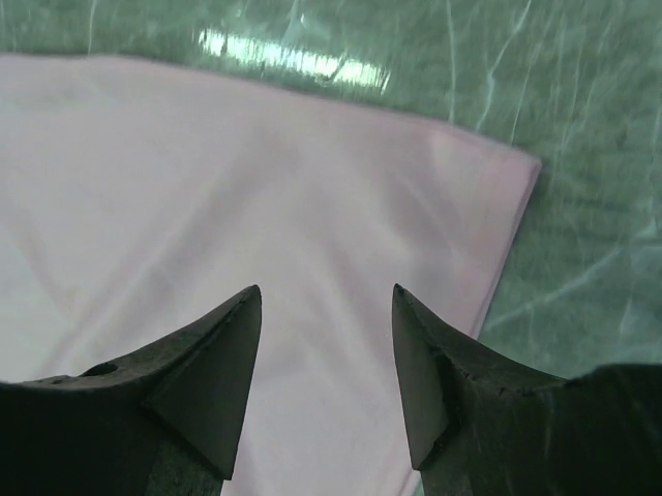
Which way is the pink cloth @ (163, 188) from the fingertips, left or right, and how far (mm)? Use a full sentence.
The lateral move that lines the hand up with the pink cloth @ (163, 188) is 102 millimetres left.
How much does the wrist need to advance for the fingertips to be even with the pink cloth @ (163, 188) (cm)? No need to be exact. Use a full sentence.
The forward offset of the pink cloth @ (163, 188) from the gripper's fingertips along the gripper's axis is 10 centimetres.
